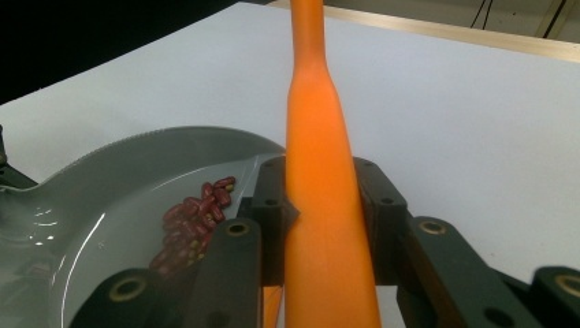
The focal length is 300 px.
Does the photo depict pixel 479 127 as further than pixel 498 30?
No

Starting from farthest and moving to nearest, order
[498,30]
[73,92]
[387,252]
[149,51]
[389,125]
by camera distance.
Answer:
[498,30] > [149,51] > [73,92] > [389,125] > [387,252]

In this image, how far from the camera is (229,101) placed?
290 millimetres

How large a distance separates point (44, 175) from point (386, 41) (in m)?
0.370

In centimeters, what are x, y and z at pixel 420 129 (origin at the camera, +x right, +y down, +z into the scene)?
(10.5, -2.8, 23.7)

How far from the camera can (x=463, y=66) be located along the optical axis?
298 mm

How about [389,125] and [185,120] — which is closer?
[389,125]

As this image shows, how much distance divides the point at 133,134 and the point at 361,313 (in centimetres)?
26.0

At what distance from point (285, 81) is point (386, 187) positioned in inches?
9.54

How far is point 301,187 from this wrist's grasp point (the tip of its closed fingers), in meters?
0.020

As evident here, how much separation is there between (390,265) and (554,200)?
167 millimetres

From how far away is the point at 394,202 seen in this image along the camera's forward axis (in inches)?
3.11

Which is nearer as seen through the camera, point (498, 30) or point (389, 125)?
point (389, 125)

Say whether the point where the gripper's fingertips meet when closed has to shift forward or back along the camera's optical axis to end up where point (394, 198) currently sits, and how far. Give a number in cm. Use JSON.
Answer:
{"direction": "back", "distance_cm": 3.1}

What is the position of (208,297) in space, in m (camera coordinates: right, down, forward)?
(-0.014, 0.023, 0.052)

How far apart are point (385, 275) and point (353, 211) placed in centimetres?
1.9

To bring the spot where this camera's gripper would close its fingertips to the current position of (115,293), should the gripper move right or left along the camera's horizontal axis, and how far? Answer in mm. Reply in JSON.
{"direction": "left", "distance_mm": 42}

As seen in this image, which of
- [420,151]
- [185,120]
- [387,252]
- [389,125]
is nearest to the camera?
[387,252]

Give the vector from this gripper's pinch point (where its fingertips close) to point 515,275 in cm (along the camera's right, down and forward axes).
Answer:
(10.7, 4.9, 3.8)

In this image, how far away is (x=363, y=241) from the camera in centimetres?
8.1

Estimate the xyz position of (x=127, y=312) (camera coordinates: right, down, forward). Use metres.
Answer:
(-0.029, 0.026, 0.052)

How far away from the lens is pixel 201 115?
27.7cm

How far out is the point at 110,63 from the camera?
0.382 m

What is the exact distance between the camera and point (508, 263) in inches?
6.11

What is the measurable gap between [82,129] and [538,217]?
36.4 centimetres

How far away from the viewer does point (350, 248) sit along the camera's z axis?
7.9 cm

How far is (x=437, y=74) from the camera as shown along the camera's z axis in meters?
0.292
